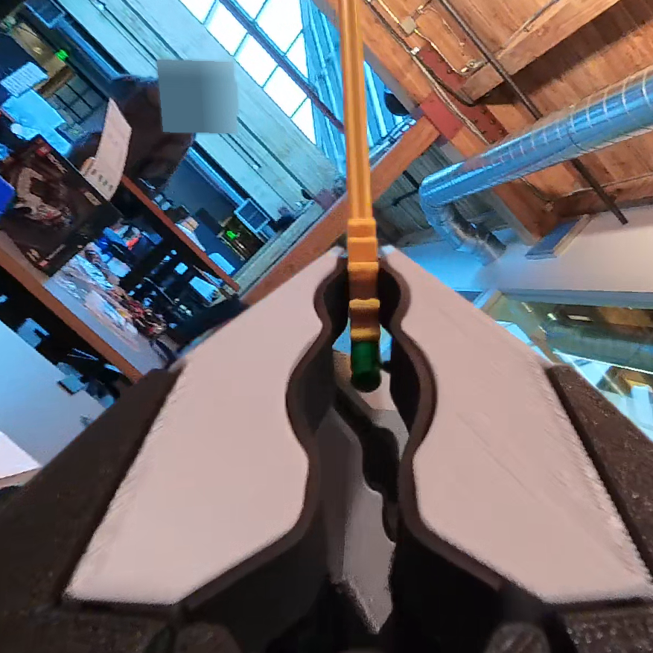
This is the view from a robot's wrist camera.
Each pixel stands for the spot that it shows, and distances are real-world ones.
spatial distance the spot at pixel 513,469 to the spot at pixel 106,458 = 53 mm
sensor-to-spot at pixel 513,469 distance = 76 mm
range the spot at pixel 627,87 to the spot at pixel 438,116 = 2042 mm
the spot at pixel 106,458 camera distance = 82 mm
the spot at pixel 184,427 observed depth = 86 mm
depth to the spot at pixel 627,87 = 2340 mm
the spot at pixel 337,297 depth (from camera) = 118 mm
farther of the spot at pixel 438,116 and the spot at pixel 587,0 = The spot at pixel 438,116
